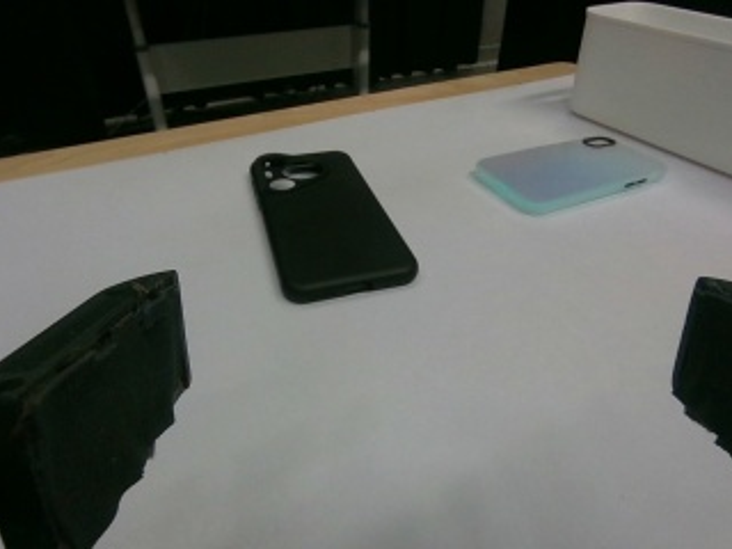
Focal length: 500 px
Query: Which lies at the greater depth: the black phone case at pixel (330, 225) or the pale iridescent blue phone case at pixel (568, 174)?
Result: The pale iridescent blue phone case is deeper.
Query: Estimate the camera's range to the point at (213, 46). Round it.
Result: Its depth is about 162 centimetres.
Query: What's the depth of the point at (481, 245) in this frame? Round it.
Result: Roughly 31 centimetres from the viewpoint.
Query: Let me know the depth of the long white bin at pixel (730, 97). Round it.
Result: That's 37 centimetres.
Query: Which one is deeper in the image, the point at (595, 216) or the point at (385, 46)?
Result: The point at (385, 46) is further.
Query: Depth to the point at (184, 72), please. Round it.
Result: Roughly 163 centimetres from the viewpoint.
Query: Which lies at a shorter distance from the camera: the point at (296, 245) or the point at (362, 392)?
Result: The point at (362, 392) is closer.
